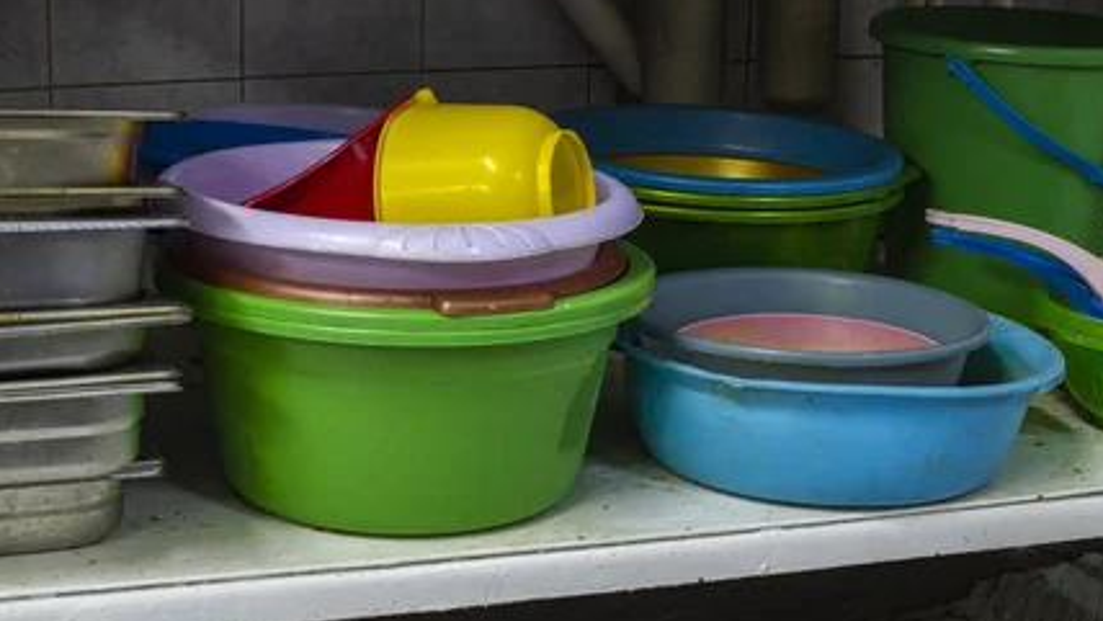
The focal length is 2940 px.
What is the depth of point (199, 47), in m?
3.021
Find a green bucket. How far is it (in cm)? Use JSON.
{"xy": [408, 403], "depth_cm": 231.8}
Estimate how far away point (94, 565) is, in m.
2.310
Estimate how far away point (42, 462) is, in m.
2.266
